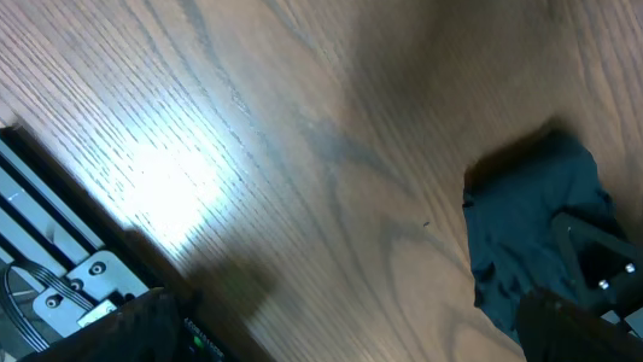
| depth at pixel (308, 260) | 13.2 inches. |
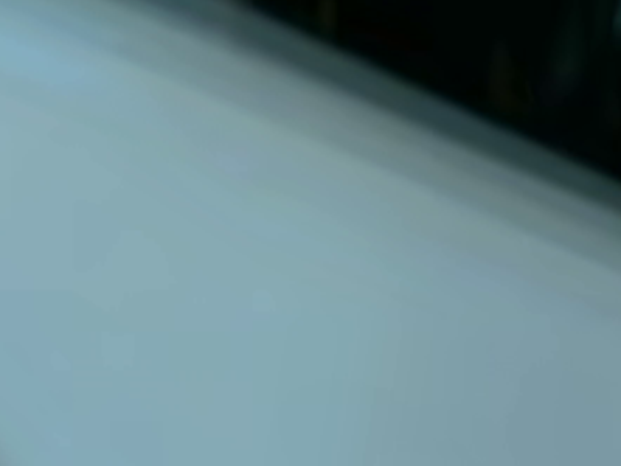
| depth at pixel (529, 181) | 14.7 inches. |
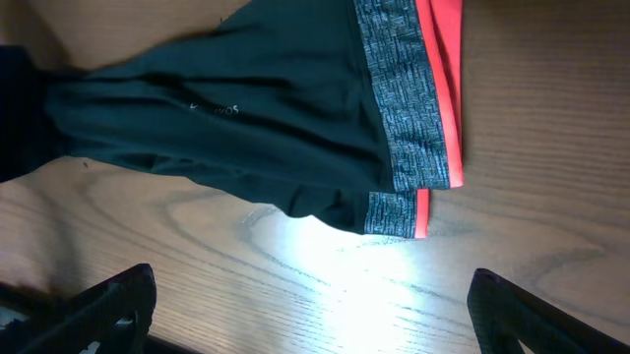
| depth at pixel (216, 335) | 13.5 inches. |
